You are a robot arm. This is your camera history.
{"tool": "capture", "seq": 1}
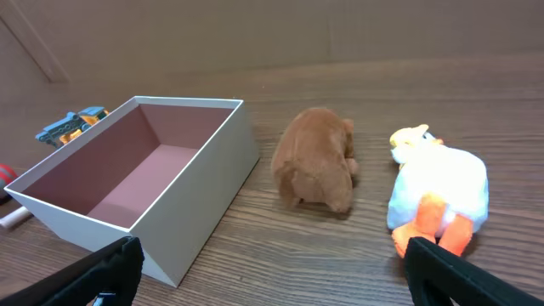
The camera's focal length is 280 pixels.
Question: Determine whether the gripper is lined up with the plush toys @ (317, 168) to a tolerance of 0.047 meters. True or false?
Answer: false

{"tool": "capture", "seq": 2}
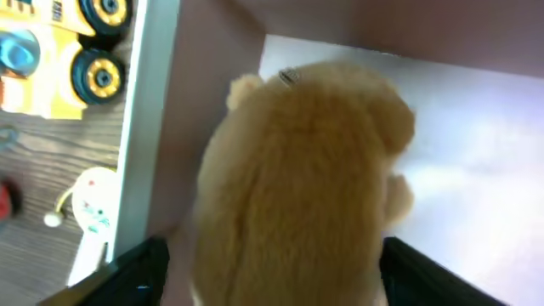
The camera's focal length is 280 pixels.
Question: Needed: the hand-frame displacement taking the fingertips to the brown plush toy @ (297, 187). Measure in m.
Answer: Looks like 0.008 meters to the right, 0.031 meters up and 0.007 meters back.

